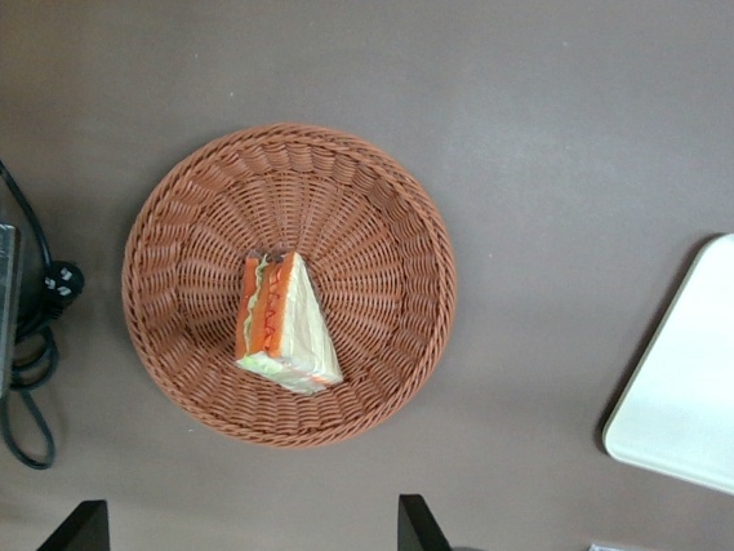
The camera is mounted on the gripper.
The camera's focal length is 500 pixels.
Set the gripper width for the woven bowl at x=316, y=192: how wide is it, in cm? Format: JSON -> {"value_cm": 28.7}
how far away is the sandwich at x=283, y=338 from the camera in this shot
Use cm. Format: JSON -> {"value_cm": 37.6}
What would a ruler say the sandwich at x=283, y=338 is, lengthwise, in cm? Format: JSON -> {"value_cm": 12.8}
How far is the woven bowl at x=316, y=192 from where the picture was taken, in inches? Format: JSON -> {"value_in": 17.8}
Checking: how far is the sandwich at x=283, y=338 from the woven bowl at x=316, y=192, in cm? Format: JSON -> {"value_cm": 15.0}
